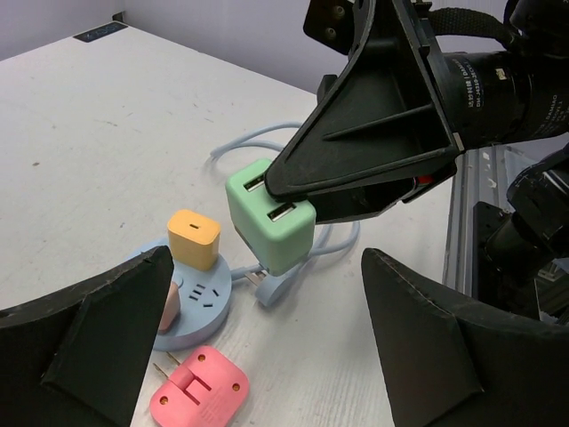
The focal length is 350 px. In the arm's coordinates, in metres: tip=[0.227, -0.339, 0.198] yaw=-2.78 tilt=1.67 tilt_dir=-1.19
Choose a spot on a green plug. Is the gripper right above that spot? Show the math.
Green plug: pixel (277, 230)
Going straight down, the gripper lands at: (265, 256)
Offset right in the image ~ 0.003 m
Offset up in the image ~ 0.003 m
Image right, in the arm's axes = (cos(yaw), sin(yaw)) = (cos(-2.78), sin(-2.78)) = (-0.935, -0.354)
Image up, in the arm's axes = (-sin(yaw), cos(yaw)) = (0.354, -0.935)
Move = offset right * image right + offset up * image up = 0.003 * (-0.935, -0.354) + 0.003 * (0.354, -0.935) = (-0.002, -0.004) m
Goal = tip + move = (0.227, -0.339) + (-0.002, -0.004) = (0.225, -0.343) m
Distance to move = sqrt((-0.002)**2 + (-0.004)**2) = 0.004 m
Lined up (within 0.02 m)? 0.004 < 0.02, so yes
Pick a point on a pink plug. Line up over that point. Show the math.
Pink plug: pixel (202, 395)
Going straight down, the gripper lands at: (265, 256)
Offset right in the image ~ -0.022 m
Offset up in the image ~ -0.005 m
Image right, in the arm's axes = (cos(yaw), sin(yaw)) = (cos(-2.78), sin(-2.78)) = (-0.935, -0.354)
Image up, in the arm's axes = (-sin(yaw), cos(yaw)) = (0.354, -0.935)
Move = offset right * image right + offset up * image up = -0.022 * (-0.935, -0.354) + (-0.005) * (0.354, -0.935) = (0.019, 0.012) m
Goal = tip + move = (0.227, -0.339) + (0.019, 0.012) = (0.246, -0.327) m
Distance to move = sqrt(0.019**2 + 0.012**2) = 0.022 m
Lined up before moving (within 0.02 m)? 0.022 >= 0.02, so no
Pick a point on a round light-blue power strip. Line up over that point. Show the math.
Round light-blue power strip: pixel (204, 291)
Going straight down, the gripper lands at: (265, 256)
Offset right in the image ~ -0.033 m
Offset up in the image ~ 0.074 m, ignoring height (the point only appears below the landing spot because of the viewpoint)
Image right, in the arm's axes = (cos(yaw), sin(yaw)) = (cos(-2.78), sin(-2.78)) = (-0.935, -0.354)
Image up, in the arm's axes = (-sin(yaw), cos(yaw)) = (0.354, -0.935)
Move = offset right * image right + offset up * image up = -0.033 * (-0.935, -0.354) + 0.074 * (0.354, -0.935) = (0.057, -0.058) m
Goal = tip + move = (0.227, -0.339) + (0.057, -0.058) = (0.284, -0.397) m
Distance to move = sqrt(0.057**2 + (-0.058)**2) = 0.081 m
Lined up before moving (within 0.02 m)? 0.081 >= 0.02, so no
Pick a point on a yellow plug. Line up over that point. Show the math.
Yellow plug: pixel (192, 231)
Going straight down, the gripper lands at: (265, 256)
Offset right in the image ~ -0.049 m
Offset up in the image ~ 0.103 m
Image right, in the arm's axes = (cos(yaw), sin(yaw)) = (cos(-2.78), sin(-2.78)) = (-0.935, -0.354)
Image up, in the arm's axes = (-sin(yaw), cos(yaw)) = (0.354, -0.935)
Move = offset right * image right + offset up * image up = -0.049 * (-0.935, -0.354) + 0.103 * (0.354, -0.935) = (0.082, -0.079) m
Goal = tip + move = (0.227, -0.339) + (0.082, -0.079) = (0.309, -0.418) m
Distance to move = sqrt(0.082**2 + (-0.079)**2) = 0.114 m
Lined up before moving (within 0.02 m)? 0.114 >= 0.02, so no
